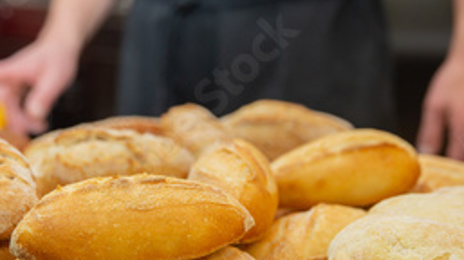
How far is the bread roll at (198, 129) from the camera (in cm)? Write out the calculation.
Edge pixels: (172, 106), (201, 152)
Physical size: about 6.9 cm
Size in the image = sqrt((201 - 172)^2 + (152 - 106)^2) = 54 px
Focal length: about 910 px
Distance = focal length * physical size / size in the image = 910 * 6.9 / 54 = 116.3 cm
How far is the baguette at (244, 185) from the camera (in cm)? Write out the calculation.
Edge pixels: (209, 145), (271, 225)
Physical size: about 10.3 cm
Size in the image = sqrt((271 - 209)^2 + (225 - 145)^2) = 101 px
Distance = focal length * physical size / size in the image = 910 * 10.3 / 101 = 92.8 cm
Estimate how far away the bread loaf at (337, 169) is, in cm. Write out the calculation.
Edge pixels: (277, 186), (417, 155)
Physical size: about 16.0 cm
Size in the image = sqrt((417 - 277)^2 + (186 - 155)^2) = 143 px
Distance = focal length * physical size / size in the image = 910 * 16.0 / 143 = 101.8 cm
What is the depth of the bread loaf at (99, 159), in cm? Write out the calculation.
Edge pixels: (31, 170), (188, 150)
Physical size: about 18.2 cm
Size in the image = sqrt((188 - 31)^2 + (170 - 150)^2) = 158 px
Distance = focal length * physical size / size in the image = 910 * 18.2 / 158 = 104.8 cm
